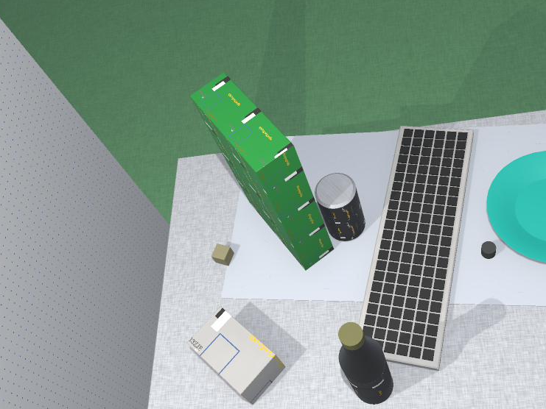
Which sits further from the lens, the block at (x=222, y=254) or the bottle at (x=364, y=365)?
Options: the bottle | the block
the block
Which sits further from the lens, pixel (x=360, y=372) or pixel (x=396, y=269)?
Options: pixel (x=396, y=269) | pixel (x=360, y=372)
pixel (x=396, y=269)
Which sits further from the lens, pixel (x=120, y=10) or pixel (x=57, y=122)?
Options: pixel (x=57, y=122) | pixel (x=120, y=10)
pixel (x=120, y=10)
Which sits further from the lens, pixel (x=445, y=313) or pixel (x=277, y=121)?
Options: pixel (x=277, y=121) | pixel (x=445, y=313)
pixel (x=277, y=121)
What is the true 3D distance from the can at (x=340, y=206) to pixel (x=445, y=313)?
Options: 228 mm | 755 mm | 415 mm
228 mm
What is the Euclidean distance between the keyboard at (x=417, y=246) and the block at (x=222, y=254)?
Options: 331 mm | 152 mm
331 mm
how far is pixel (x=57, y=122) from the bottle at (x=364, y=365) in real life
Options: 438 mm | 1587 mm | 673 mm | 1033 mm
673 mm
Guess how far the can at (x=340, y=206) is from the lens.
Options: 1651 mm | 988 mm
988 mm
